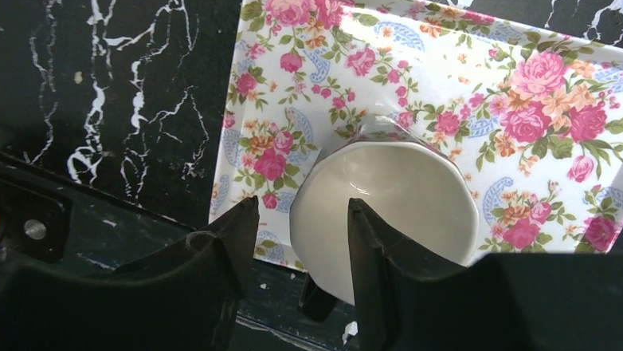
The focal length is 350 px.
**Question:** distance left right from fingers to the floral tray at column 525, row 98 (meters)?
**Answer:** right: 0.154m

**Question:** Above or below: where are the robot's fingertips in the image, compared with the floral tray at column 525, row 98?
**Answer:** below

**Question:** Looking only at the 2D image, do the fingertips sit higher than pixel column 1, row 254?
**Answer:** yes

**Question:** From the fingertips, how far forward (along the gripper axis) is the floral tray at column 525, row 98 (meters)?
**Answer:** 0.105m

